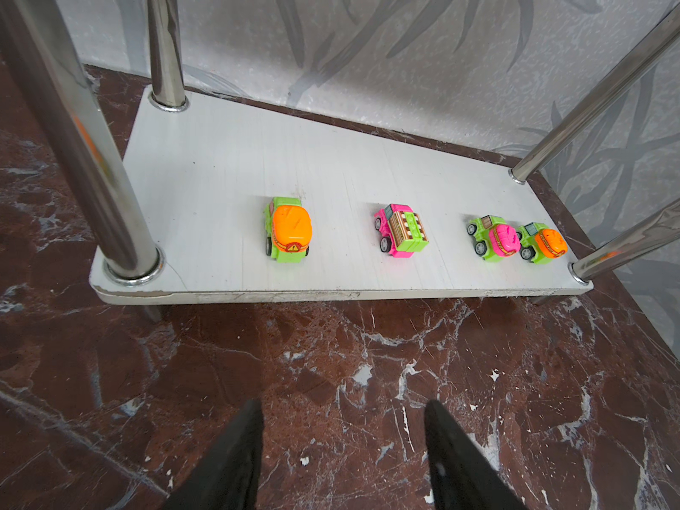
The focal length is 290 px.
[request] To bring the orange-topped green car at pixel (287, 224) to the orange-and-green toy car at pixel (542, 241), should the robot move it toward the left or the right side of the image?
[reply] right
[request] To open up space between the gripper and the chrome post at pixel (27, 25), which way should the gripper move sideways?
[reply] right
[request] Does sliding the chrome post at pixel (27, 25) across to the orange-and-green toy car at pixel (542, 241) bring it closer to the camera or take it farther from the camera?
[reply] farther
[request] If a person carried the chrome post at pixel (27, 25) to the orange-topped green car at pixel (287, 224), would they be moving it farther from the camera or closer to the camera?
[reply] farther
